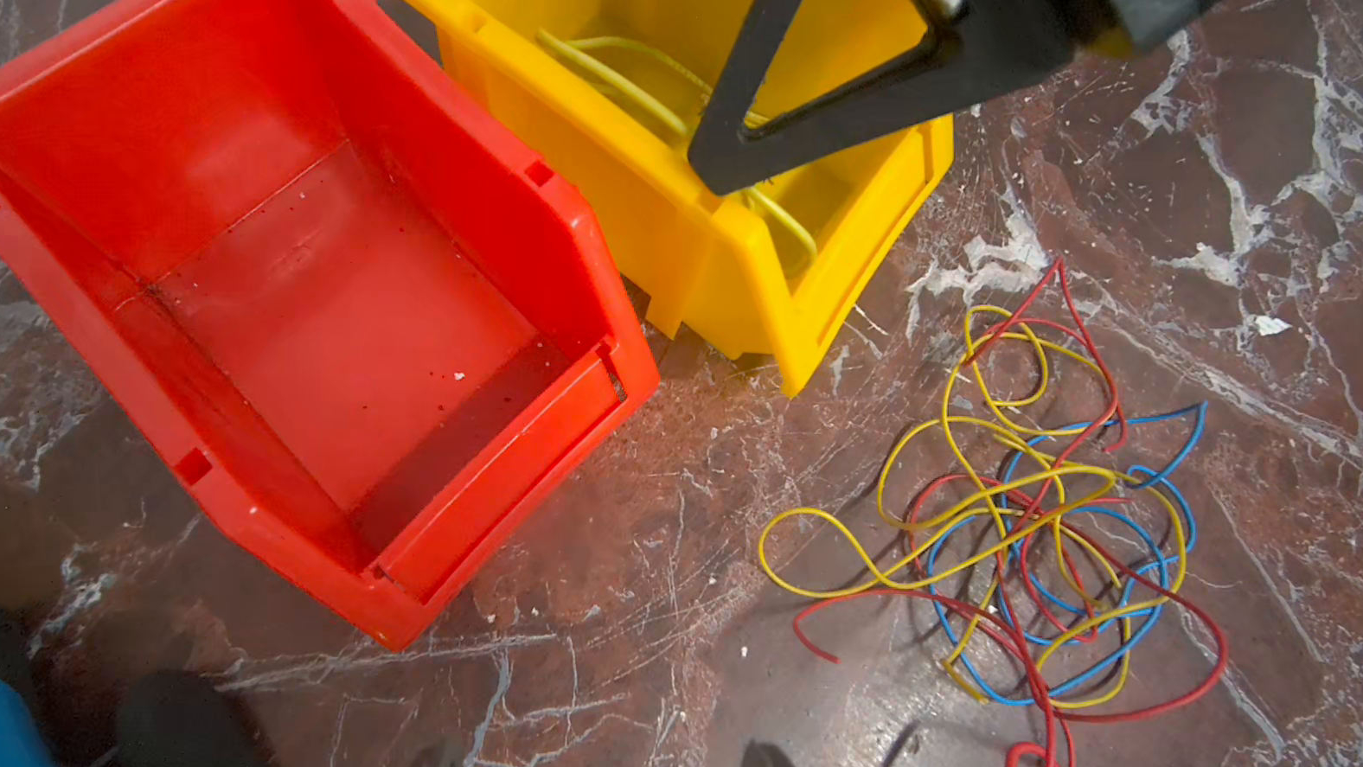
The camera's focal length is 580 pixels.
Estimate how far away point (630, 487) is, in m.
0.223
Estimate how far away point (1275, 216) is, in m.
0.280
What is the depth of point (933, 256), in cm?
26.0
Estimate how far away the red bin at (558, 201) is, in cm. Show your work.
Actual size ≈ 11.9 cm
Opposite edges: (125, 411), (490, 115)
Size in pixels = √((490 - 125)² + (411 - 115)²) = 470 px
Distance = focal length · actual size / size in pixels = 580 · 11.9 / 470 = 14.7 cm
